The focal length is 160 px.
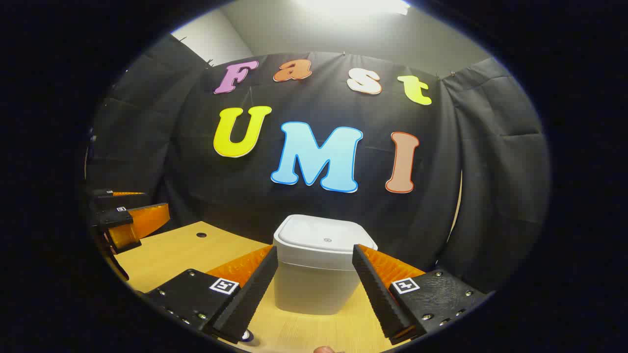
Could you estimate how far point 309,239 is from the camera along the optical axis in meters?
0.262

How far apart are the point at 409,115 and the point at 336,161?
18.67 inches

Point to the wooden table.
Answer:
(166, 255)

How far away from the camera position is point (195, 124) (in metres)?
0.661

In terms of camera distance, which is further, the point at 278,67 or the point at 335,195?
the point at 278,67

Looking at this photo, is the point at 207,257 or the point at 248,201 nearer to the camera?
the point at 207,257

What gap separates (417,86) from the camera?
1.979ft

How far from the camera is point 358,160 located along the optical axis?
617 millimetres

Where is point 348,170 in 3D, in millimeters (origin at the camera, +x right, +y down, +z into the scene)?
(128, -46, 604)

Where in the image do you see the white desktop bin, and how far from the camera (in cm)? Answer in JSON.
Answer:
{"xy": [318, 274], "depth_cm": 22.7}

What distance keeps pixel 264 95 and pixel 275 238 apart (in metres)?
0.772

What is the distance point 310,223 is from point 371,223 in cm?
38.6

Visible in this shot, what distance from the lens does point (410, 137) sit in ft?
1.966

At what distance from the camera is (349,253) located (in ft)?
0.724

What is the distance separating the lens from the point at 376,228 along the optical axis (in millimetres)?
638

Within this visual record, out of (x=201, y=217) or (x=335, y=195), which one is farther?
(x=201, y=217)

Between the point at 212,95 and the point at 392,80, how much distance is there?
1.080 m

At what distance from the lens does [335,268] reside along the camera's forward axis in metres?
0.224

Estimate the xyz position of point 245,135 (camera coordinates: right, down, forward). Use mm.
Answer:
(-333, -243, 654)
